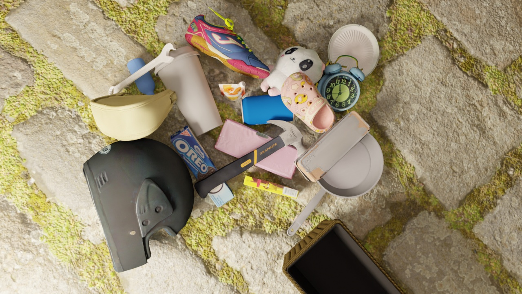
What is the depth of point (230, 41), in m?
0.929
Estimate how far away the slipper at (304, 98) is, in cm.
96.3
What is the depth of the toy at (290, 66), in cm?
101.9
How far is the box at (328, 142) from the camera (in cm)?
98.3
